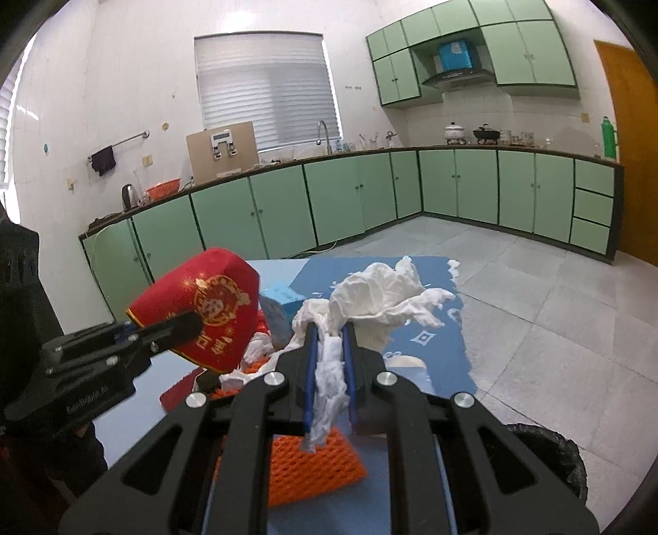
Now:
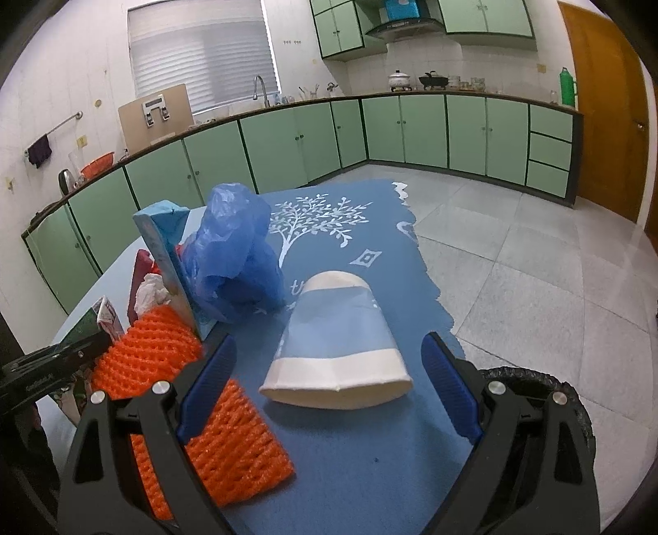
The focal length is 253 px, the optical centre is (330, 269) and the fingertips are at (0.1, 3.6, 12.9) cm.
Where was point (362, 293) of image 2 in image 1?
[422, 371]
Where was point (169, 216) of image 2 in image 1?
[293, 304]
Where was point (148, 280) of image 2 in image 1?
[256, 337]
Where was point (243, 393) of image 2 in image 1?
[337, 429]
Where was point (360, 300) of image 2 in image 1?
[420, 376]
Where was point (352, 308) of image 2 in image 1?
[415, 380]
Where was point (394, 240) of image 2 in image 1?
[445, 325]
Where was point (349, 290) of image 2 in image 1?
[414, 369]
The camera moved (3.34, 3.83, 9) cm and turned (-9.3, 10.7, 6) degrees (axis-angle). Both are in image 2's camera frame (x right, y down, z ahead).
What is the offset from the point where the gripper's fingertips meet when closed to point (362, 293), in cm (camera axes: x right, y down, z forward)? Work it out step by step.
Same point in image 1: (422, 371)
Lens distortion: too large to triangulate
Depth by eye ≈ 14.8 cm
Right of the camera = (x - centre x) × depth / focal length = (362 - 330) × 14.8 / 253 = 1.9 cm
Down from the camera = (y - centre y) × depth / focal length = (293 - 269) × 14.8 / 253 = 1.4 cm
From the fingertips = (right, down, depth) - fingertips = (1.9, 1.4, 14.8) - (0.1, 3.6, 12.9) = (1.8, -2.2, 1.9) cm
Between the fingers? no
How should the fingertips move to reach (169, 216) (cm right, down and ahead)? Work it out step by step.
Same point in image 1: (293, 304)
Lens distortion: too large to triangulate
Depth by eye ≈ 14.7 cm
Right of the camera ≈ -11.2 cm
Down from the camera ≈ -3.7 cm
From the fingertips = (right, down, depth) - fingertips = (-11.2, -3.7, 14.7) - (0.1, 3.6, 12.9) = (-11.3, -7.3, 1.8) cm
Between the fingers? no
